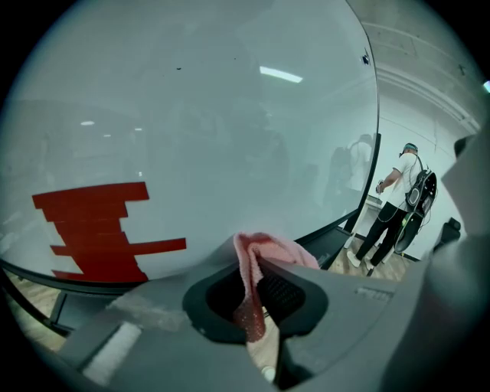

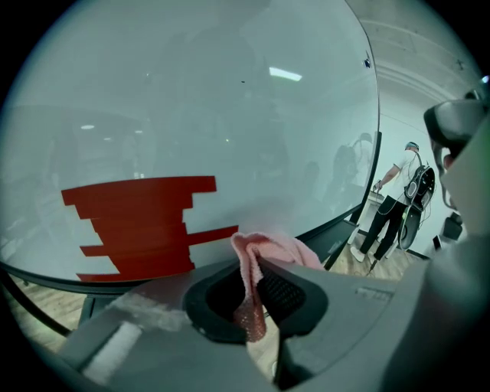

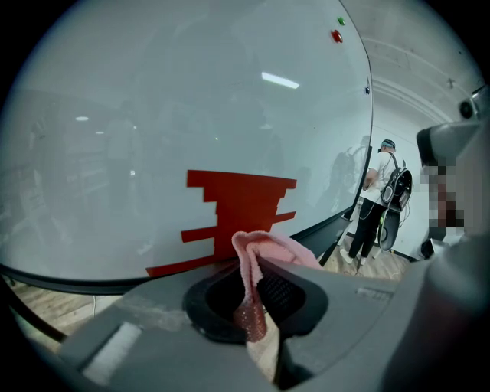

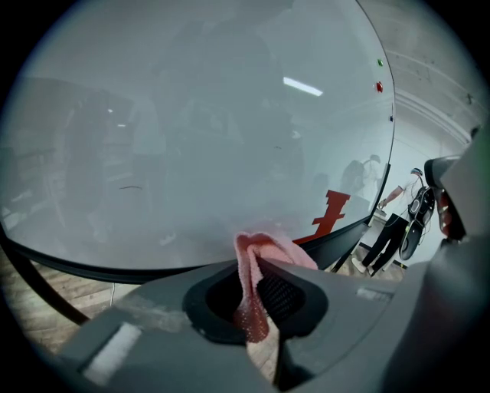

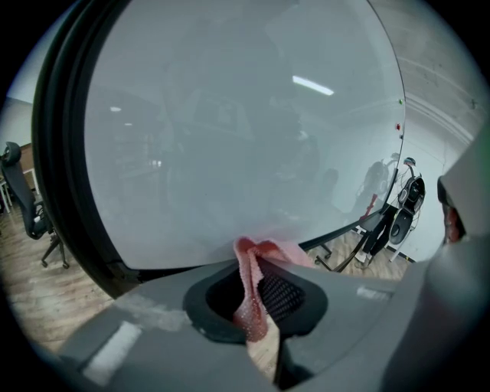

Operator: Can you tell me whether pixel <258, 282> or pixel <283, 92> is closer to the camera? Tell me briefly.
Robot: Going with pixel <283, 92>.
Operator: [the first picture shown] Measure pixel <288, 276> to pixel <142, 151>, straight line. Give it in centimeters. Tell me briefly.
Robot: Roughly 13.1 centimeters in a straight line.
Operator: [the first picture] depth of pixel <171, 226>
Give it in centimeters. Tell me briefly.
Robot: Approximately 8.8 centimeters.
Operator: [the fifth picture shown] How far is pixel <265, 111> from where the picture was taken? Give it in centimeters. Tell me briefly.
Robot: The depth is 6.3 centimeters.
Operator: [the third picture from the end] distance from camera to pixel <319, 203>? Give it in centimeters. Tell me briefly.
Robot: 18.4 centimeters, roughly.
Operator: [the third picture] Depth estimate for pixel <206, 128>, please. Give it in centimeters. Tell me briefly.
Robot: 6.3 centimeters.
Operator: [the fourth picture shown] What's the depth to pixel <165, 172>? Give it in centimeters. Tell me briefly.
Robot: About 7.7 centimeters.
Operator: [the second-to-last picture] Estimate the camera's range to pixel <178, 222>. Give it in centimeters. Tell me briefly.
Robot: 9.2 centimeters from the camera.
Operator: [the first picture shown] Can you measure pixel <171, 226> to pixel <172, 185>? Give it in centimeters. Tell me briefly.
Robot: I'd say 3.7 centimeters.
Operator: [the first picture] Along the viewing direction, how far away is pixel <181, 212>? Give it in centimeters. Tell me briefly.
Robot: It's roughly 8.9 centimeters from the lens.
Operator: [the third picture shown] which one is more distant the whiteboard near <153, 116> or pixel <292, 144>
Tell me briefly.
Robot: Pixel <292, 144> is further.
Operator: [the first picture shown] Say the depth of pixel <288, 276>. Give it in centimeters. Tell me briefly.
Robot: Looks like 6.5 centimeters.
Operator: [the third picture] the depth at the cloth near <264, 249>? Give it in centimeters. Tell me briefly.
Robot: Roughly 10.7 centimeters from the viewpoint.
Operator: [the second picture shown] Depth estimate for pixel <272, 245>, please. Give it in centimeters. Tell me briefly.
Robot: I'd say 10.9 centimeters.
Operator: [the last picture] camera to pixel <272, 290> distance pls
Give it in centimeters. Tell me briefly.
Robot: 7.6 centimeters from the camera.
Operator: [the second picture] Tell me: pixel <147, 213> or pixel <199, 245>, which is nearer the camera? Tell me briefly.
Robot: Pixel <147, 213> is in front.
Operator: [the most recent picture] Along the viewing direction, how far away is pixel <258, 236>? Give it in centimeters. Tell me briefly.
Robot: Roughly 11.1 centimeters.
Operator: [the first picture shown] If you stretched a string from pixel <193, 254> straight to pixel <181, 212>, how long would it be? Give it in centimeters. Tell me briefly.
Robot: 4.5 centimeters or so.
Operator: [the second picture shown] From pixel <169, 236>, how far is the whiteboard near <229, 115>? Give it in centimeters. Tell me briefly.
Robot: I'd say 10.6 centimeters.
